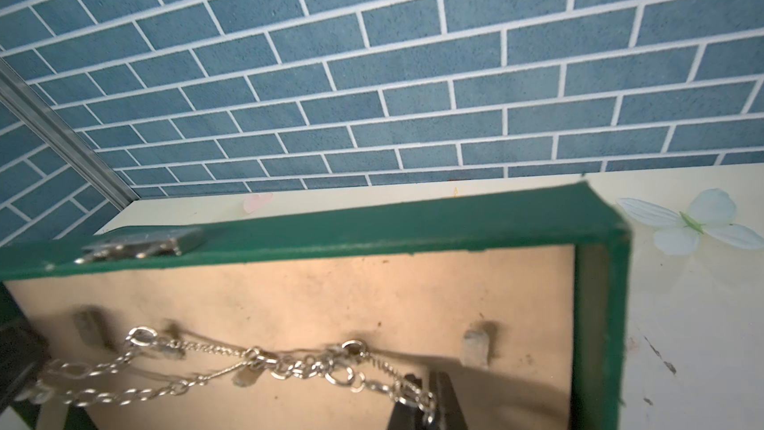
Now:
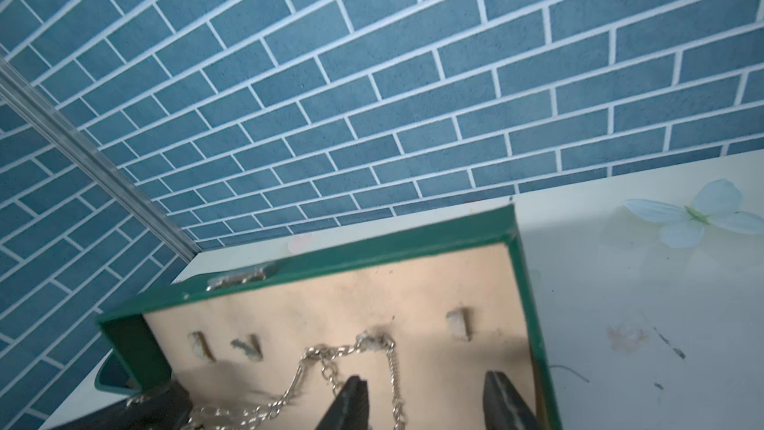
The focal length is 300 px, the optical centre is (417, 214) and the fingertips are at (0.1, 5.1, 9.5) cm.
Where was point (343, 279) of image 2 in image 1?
[312, 265]
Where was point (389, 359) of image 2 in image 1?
[368, 377]
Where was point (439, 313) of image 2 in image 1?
[447, 325]
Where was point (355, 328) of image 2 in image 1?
[322, 332]
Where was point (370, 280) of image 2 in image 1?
[351, 270]
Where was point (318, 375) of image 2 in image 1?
[262, 385]
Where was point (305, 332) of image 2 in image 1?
[247, 328]
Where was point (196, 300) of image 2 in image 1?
[81, 273]
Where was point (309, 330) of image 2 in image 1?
[254, 326]
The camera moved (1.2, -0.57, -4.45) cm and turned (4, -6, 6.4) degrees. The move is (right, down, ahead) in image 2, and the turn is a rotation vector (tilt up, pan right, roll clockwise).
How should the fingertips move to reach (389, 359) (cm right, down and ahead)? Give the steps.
Match in image 1: (368, 377)
Lens distortion: small
With the camera's turn undone = (368, 377) rotated by (-4, 6, -6.4) degrees = (419, 407)
Shift in y = 407 − 359 = 48 px
Pixels from centre = 407 − 214 = 193 px
Depth = (focal length × move down − pixels from centre × move ahead) / shift = (300 × (-0.57) − 193 × (-4.45)) / 48 = (-171 − (-858.85)) / 48 = 687.85 / 48 = 14.3 cm
Right of the camera ≈ -1.3 cm
Down from the camera ≈ 6.5 cm
Offset = (right, down, depth) − fingertips = (-1.3, 6.5, 14.3) − (0.1, 5.1, 9.5) = (-1.4, 1.4, 4.8) cm
Between the fingers? no
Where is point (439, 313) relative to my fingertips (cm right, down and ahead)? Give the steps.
Match in image 1: (447, 325)
Lens distortion: small
With the camera's turn undone = (447, 325) rotated by (-4, 6, -6.4) degrees = (495, 346)
Shift in x = 495 − 439 = 56 px
Pixels from centre = 495 − 417 = 78 px
Depth = (focal length × move right − pixels from centre × move ahead) / shift = (300 × 1.2 − 78 × (-4.45)) / 56 = (360 − (-347.1)) / 56 = 707.1 / 56 = 12.6 cm
Right of the camera ≈ 0.9 cm
Down from the camera ≈ 3.9 cm
Offset = (right, down, depth) − fingertips = (0.9, 3.9, 12.6) − (0.1, 5.1, 9.5) = (0.8, -1.2, 3.1) cm
Between the fingers? no
